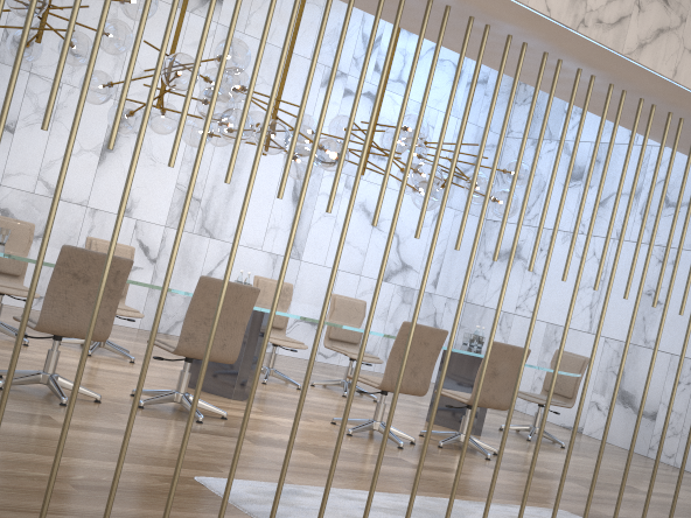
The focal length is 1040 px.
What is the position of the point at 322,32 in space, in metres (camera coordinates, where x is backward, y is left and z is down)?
(-4.00, 0.09, -0.88)

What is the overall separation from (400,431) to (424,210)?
4.48 m

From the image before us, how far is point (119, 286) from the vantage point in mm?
6741

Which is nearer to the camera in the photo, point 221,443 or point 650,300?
point 221,443

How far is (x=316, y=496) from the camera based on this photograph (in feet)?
18.6

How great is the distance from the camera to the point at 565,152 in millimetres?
14248

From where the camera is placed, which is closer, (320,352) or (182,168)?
(182,168)

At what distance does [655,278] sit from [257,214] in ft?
16.3

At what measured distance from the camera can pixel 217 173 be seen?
493 inches

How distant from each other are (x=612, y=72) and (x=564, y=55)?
0.28 m

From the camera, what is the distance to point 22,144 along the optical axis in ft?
36.5

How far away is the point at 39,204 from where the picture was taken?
445 inches

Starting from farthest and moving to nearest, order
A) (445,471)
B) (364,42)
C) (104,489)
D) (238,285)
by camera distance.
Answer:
(364,42)
(445,471)
(238,285)
(104,489)

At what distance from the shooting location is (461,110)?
48.1ft

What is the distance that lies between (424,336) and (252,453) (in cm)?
219

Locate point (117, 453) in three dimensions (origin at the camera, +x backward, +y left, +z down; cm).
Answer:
(-562, 123, 105)

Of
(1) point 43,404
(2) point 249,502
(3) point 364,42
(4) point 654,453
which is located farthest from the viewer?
(3) point 364,42

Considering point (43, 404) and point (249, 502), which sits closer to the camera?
point (249, 502)

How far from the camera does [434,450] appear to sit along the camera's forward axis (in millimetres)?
8566

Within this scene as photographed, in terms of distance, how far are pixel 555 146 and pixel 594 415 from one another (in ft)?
12.5

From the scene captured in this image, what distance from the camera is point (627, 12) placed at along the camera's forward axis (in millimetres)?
4601

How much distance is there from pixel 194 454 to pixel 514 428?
5.86m

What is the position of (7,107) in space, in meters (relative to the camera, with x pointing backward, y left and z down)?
(-3.35, 1.10, -0.49)
